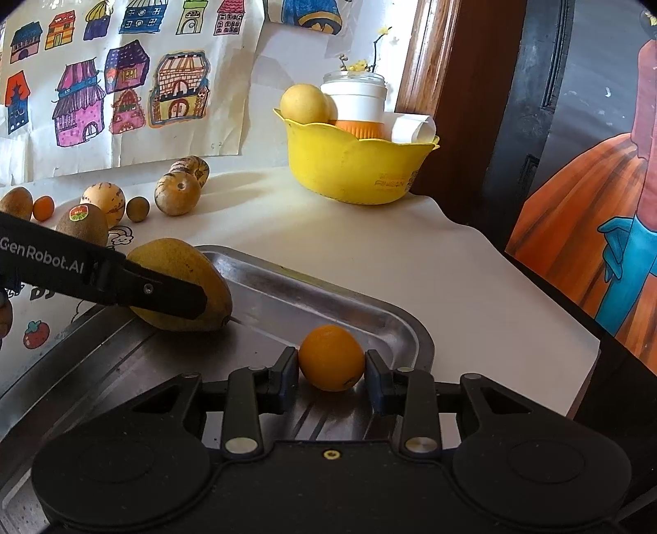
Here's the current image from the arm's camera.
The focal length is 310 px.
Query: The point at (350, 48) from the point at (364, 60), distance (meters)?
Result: 0.049m
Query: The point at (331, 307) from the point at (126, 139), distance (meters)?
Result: 0.336m
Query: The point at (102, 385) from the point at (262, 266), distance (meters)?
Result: 0.139m
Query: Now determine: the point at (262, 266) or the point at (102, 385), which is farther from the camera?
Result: the point at (262, 266)
